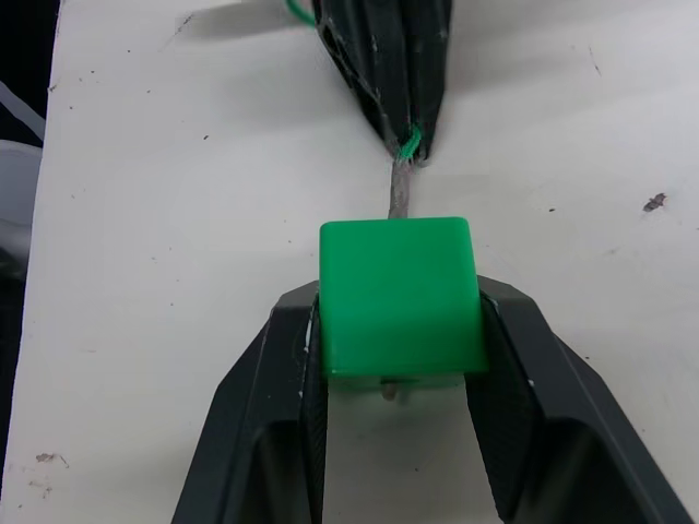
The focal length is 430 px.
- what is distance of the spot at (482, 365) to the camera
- 7.1 cm
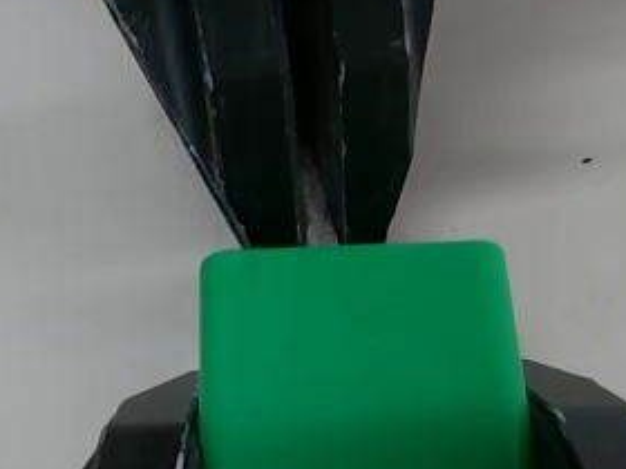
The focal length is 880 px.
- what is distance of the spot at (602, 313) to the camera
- 10.6 cm
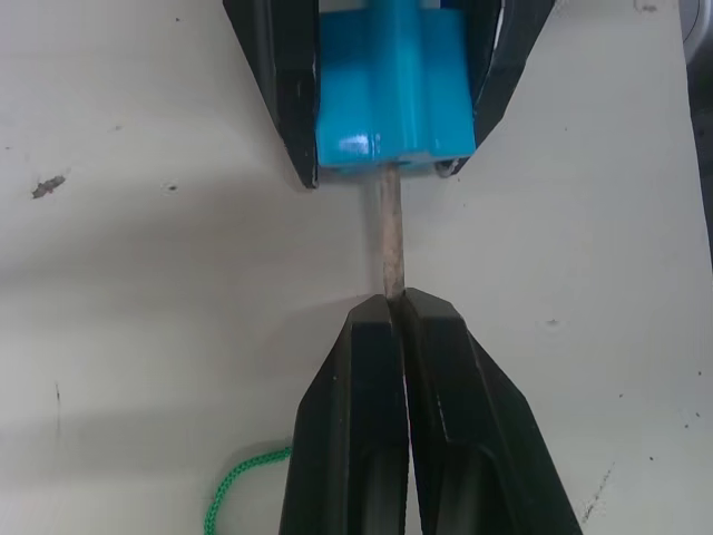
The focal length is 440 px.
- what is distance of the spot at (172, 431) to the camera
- 9.5 cm
